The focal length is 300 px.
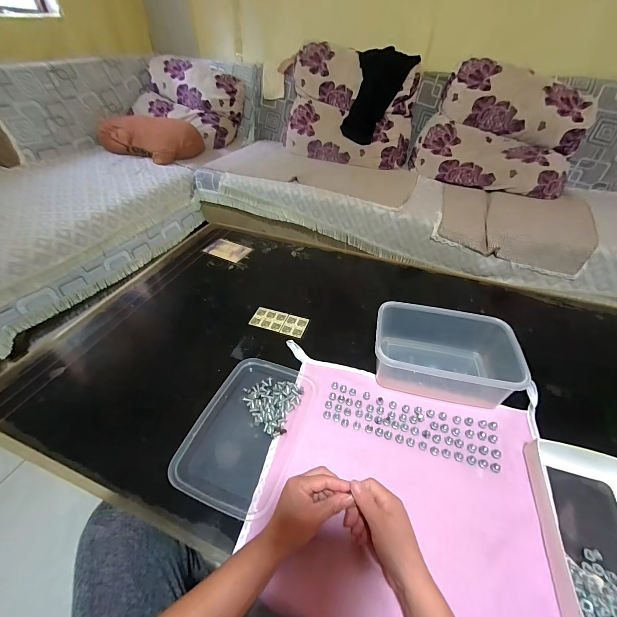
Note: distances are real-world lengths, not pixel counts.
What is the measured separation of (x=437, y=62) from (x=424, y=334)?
1.743 meters

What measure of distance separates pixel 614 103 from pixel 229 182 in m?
1.890

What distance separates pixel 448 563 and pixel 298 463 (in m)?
0.223

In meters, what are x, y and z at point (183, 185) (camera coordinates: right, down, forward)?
(-0.620, -0.605, 1.477)

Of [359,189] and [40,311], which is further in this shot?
[359,189]

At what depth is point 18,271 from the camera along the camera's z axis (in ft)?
2.891

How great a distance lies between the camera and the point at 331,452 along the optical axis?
0.468m

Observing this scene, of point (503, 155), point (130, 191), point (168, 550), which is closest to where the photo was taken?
point (168, 550)

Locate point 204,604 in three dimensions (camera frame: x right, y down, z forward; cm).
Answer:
(-10.6, 30.1, 30.4)

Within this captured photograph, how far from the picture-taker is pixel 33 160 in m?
1.261

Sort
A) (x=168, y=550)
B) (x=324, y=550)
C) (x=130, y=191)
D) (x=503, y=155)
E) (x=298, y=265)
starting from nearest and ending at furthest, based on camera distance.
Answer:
1. (x=324, y=550)
2. (x=168, y=550)
3. (x=298, y=265)
4. (x=130, y=191)
5. (x=503, y=155)

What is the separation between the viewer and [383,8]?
1556 millimetres

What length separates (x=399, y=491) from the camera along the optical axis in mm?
427

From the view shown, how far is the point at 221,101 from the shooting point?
1.656 m

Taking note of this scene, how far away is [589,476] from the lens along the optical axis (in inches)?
18.01

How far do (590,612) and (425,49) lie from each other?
216.2 cm

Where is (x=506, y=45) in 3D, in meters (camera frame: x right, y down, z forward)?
(0.999, -1.326, 1.508)

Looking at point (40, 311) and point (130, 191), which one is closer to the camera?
point (40, 311)

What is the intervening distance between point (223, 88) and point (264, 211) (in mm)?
795

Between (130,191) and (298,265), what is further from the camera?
(130,191)

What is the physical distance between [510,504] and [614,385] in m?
0.561

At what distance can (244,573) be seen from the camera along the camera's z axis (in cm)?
32.5

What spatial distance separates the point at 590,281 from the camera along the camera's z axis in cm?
115.7
